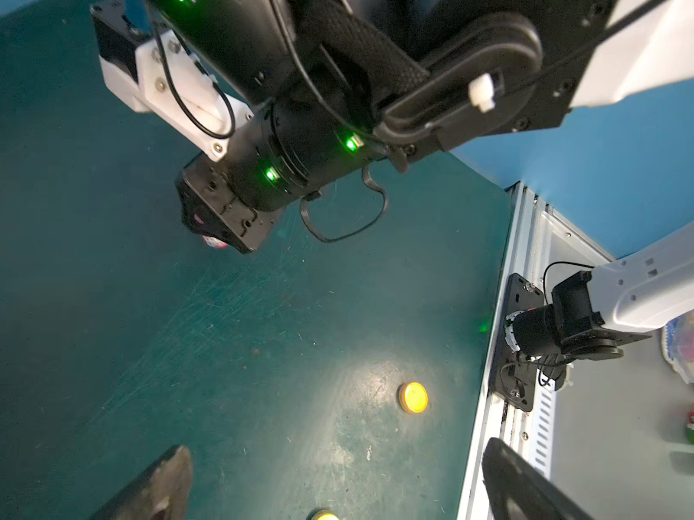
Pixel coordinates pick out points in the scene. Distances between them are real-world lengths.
The distance of the spot at (449, 216) from the spot at (620, 387) is about 0.406 metres.
Depth comparison of the spot at (211, 101) and the spot at (449, 216): the farther is the spot at (449, 216).
Checking the spot at (198, 88) against the spot at (620, 387), the one with less depth is the spot at (198, 88).
Ranking the spot at (433, 463) and the spot at (240, 183) by depth, the farther comes out as the spot at (433, 463).
The spot at (679, 203) has a depth from the camera of 0.554 metres.
In the real scene, the spot at (211, 101) and the spot at (240, 183) are separated by 0.050 metres, point to point.
